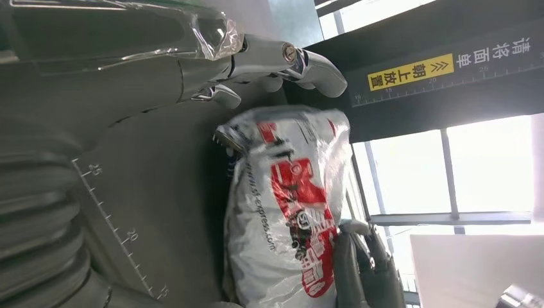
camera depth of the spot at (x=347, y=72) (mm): 352
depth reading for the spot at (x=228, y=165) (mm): 277
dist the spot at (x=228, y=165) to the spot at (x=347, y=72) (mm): 195
